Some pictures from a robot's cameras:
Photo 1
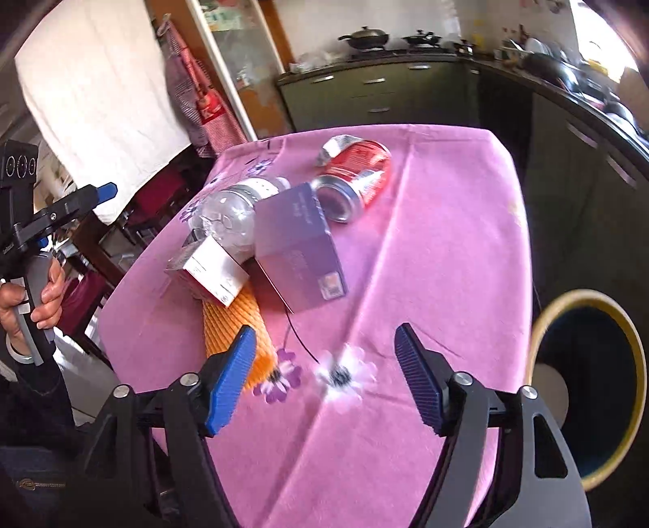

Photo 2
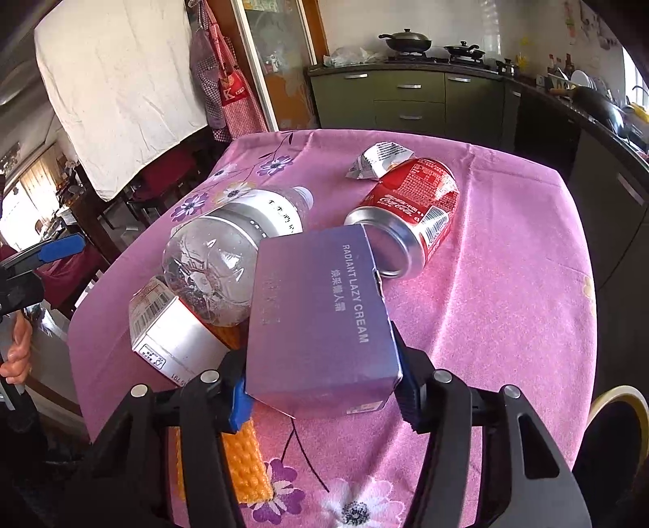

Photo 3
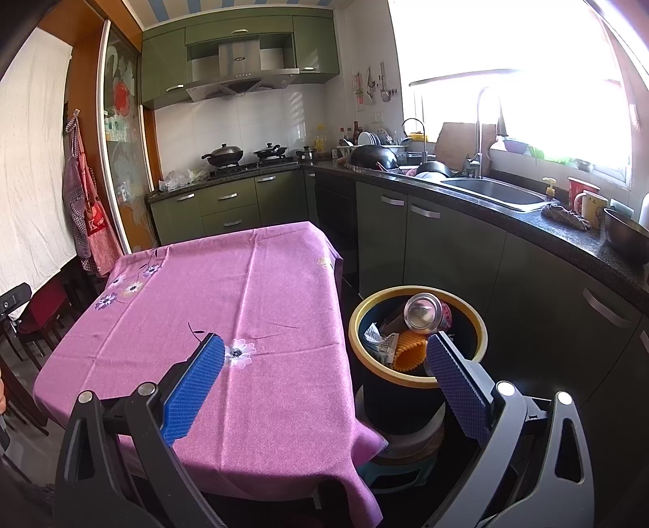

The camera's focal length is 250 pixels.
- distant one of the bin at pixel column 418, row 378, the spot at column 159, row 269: spot at column 159, row 269
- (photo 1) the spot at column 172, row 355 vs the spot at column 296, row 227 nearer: spot at column 296, row 227
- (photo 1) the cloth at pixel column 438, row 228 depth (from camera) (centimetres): 24.4
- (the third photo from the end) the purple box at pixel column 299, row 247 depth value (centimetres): 17.1
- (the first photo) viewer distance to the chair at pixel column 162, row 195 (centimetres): 142.0
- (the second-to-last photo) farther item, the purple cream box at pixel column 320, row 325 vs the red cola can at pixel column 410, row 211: red cola can
